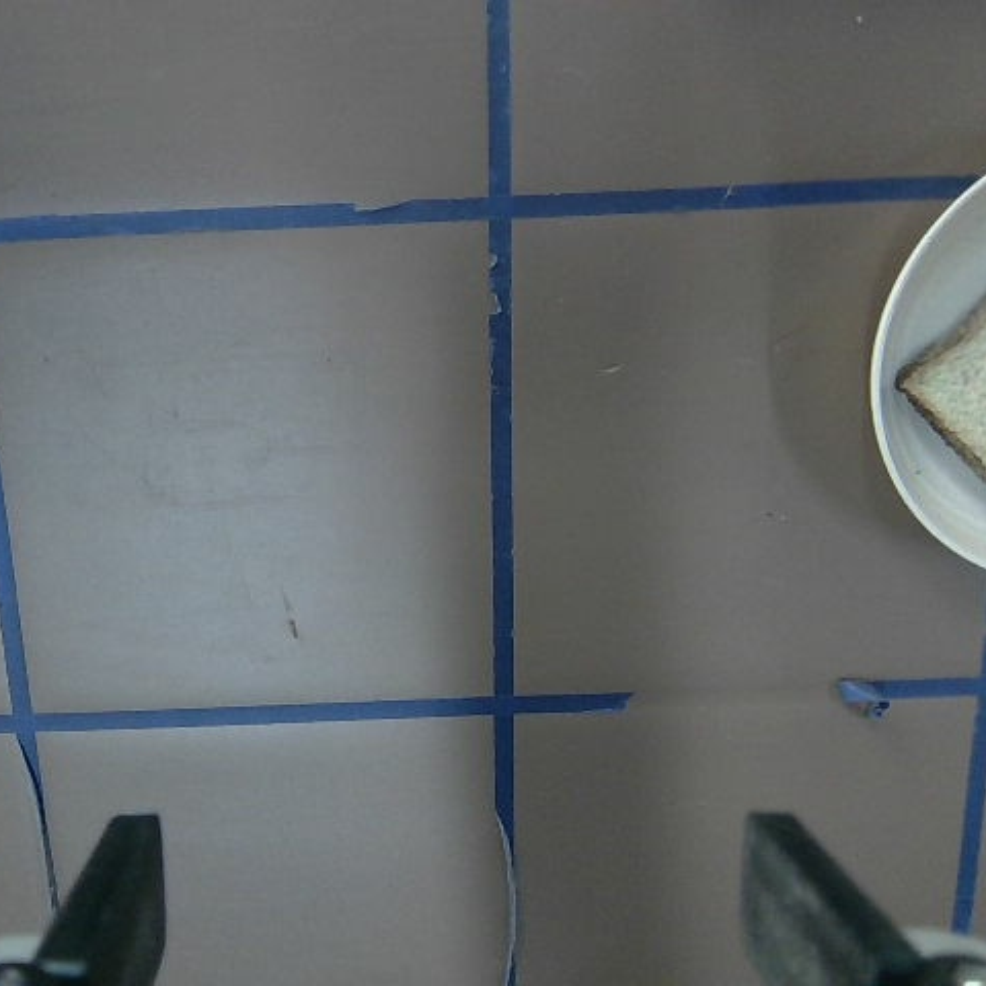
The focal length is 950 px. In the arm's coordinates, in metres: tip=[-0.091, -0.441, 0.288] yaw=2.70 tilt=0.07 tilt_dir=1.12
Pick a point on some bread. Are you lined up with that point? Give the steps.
Bread: at (966, 385)
Spot straight below the gripper: (401, 507)
Offset right in the image ≈ 0.249 m
Offset up in the image ≈ 0.053 m
Image right, in the arm's axes = (cos(yaw), sin(yaw)) = (cos(2.70), sin(2.70)) = (-0.904, 0.427)
Image up, in the arm's axes = (-sin(yaw), cos(yaw)) = (-0.427, -0.904)
Move = offset right × image right + offset up × image up = 0.249 × (-0.904, 0.427) + 0.053 × (-0.427, -0.904) = (-0.248, 0.058) m
Goal = tip + move = (-0.091, -0.441) + (-0.248, 0.058) = (-0.339, -0.383) m
Length of the move = √((-0.248)² + 0.058²) = 0.255 m
Lined up (within 0.02 m)? 0.255 ≥ 0.02, so no
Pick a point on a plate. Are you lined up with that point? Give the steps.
Plate: at (970, 245)
Spot straight below the gripper: (401, 507)
Offset right in the image ≈ 0.251 m
Offset up in the image ≈ 0.113 m
Image right, in the arm's axes = (cos(yaw), sin(yaw)) = (cos(2.70), sin(2.70)) = (-0.904, 0.427)
Image up, in the arm's axes = (-sin(yaw), cos(yaw)) = (-0.427, -0.904)
Move = offset right × image right + offset up × image up = 0.251 × (-0.904, 0.427) + 0.113 × (-0.427, -0.904) = (-0.275, 0.005) m
Goal = tip + move = (-0.091, -0.441) + (-0.275, 0.005) = (-0.366, -0.436) m
Length of the move = √((-0.275)² + 0.005²) = 0.275 m
Lined up (within 0.02 m)? 0.275 ≥ 0.02, so no
